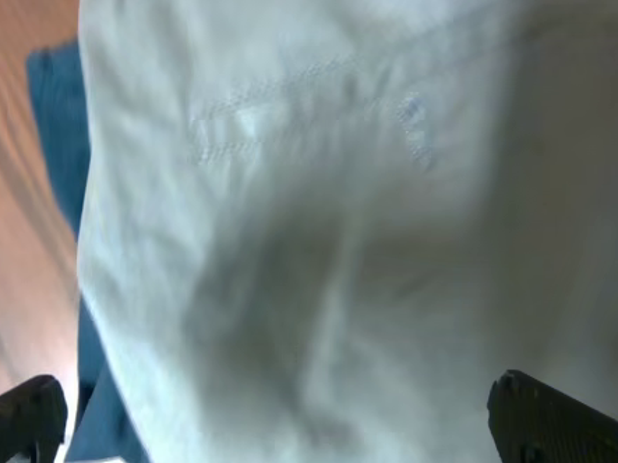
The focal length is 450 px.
Query: Using depth, how far is pixel (x=9, y=286) from pixel (x=515, y=56)? Tell me briefly.
Result: Estimated: 22.4 centimeters.
Query: What is the distance between pixel (x=558, y=444) and pixel (x=533, y=452), measured point to point? Tell me briefly.
Result: roughly 0.9 centimeters
Query: Tell me the distance from the viewpoint to pixel (x=382, y=223). Tell me briefly.
Result: 16.2 centimeters, roughly.
Query: Is the distance from the camera to pixel (x=515, y=56) greater than the distance to pixel (x=9, y=286)?
Result: No
Query: What depth does the camera see pixel (x=558, y=444) at? Tell me briefly.
Result: Depth: 7.7 centimeters.
Query: How far is pixel (x=29, y=20) to pixel (x=55, y=357)? Answer in a sentence.
Result: My estimate is 15.0 centimeters.
